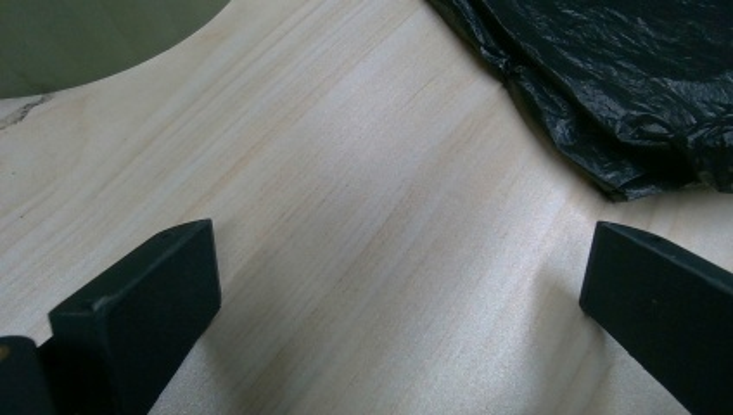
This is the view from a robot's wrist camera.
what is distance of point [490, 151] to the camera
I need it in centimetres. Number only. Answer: 12
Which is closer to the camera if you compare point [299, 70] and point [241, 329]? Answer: point [241, 329]
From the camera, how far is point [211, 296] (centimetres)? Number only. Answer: 8
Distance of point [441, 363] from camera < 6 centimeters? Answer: No
